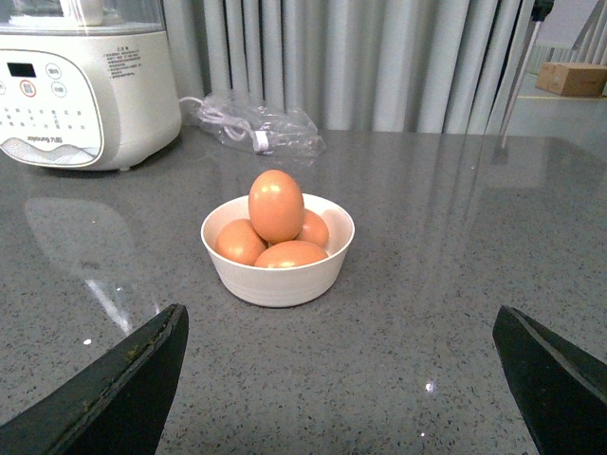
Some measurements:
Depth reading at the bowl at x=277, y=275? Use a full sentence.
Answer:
The z-distance from the camera to the bowl at x=277, y=275 is 250 millimeters.
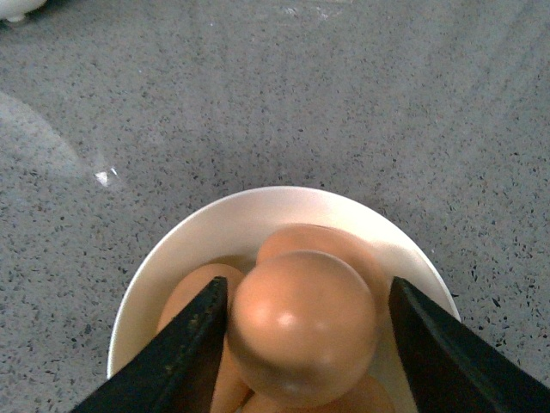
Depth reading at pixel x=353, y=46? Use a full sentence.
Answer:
The z-distance from the camera to pixel x=353, y=46 is 264 millimeters.
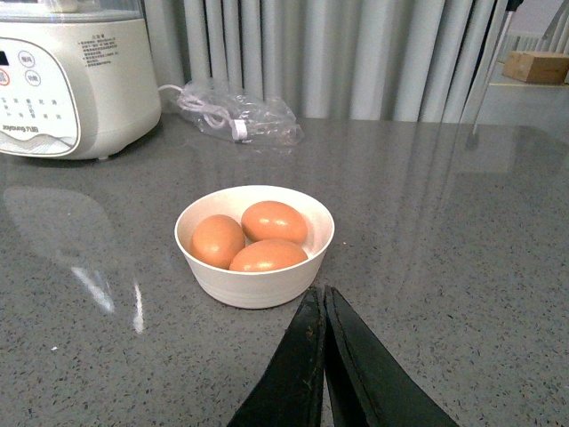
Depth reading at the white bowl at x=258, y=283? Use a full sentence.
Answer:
The z-distance from the camera to the white bowl at x=258, y=283 is 224 millimeters.
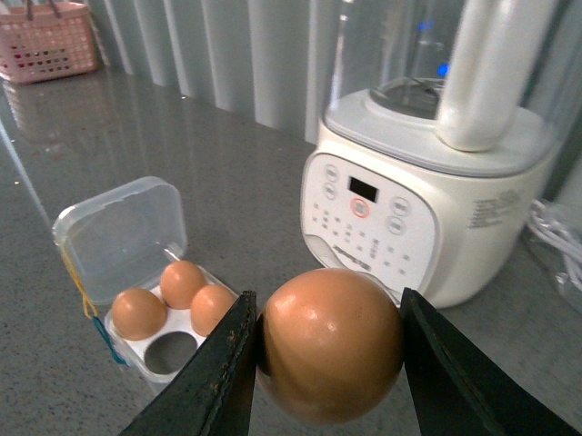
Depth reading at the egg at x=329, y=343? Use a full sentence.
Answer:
The z-distance from the camera to the egg at x=329, y=343 is 84 millimeters.
